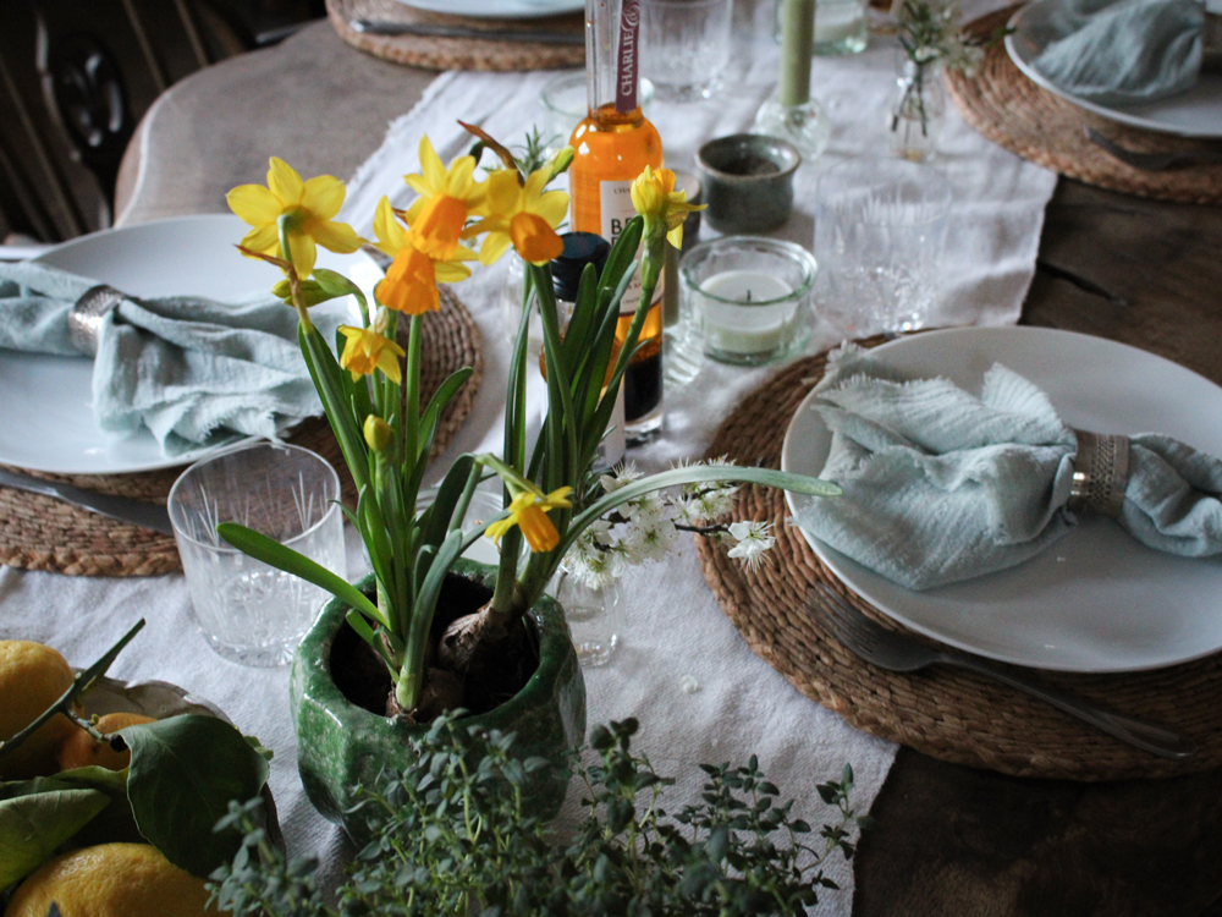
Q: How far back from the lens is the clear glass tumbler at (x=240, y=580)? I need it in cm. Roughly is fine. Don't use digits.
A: Seventy-eight centimetres.
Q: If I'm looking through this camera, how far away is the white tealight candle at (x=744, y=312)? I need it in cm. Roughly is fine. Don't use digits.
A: Ninety-five centimetres.
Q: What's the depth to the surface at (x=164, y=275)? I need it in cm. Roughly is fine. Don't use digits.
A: One hundred one centimetres.
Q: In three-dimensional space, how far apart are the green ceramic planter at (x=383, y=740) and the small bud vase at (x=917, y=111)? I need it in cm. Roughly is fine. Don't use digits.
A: Sixty-six centimetres.
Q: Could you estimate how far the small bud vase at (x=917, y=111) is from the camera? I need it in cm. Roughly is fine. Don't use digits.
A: One hundred thirteen centimetres.
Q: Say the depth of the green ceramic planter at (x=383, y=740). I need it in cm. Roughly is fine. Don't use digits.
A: Sixty-four centimetres.
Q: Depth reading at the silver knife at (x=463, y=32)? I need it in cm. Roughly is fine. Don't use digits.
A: One hundred twenty-eight centimetres.
